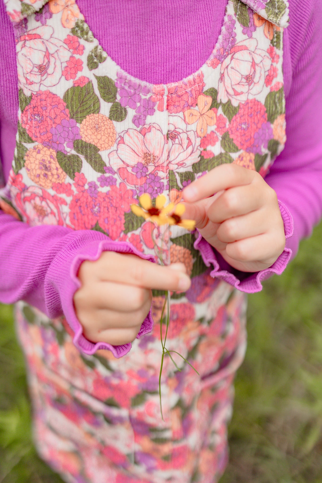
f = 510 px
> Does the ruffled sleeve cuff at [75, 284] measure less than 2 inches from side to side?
no
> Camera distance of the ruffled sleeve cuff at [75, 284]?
12.1 inches
